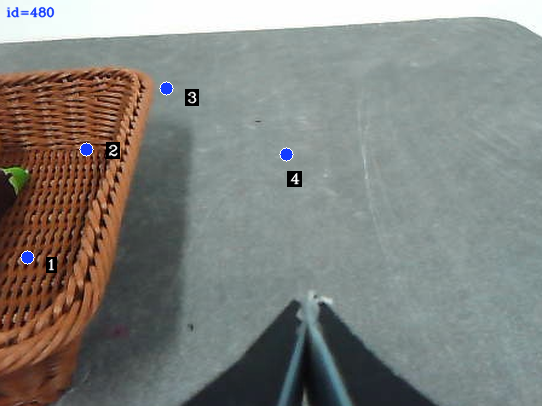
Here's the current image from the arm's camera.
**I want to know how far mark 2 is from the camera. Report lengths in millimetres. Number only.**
426

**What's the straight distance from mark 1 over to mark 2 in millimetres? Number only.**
125

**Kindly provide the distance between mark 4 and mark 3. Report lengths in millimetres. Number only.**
183

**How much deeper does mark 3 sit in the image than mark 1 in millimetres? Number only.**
233

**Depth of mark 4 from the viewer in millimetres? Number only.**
436

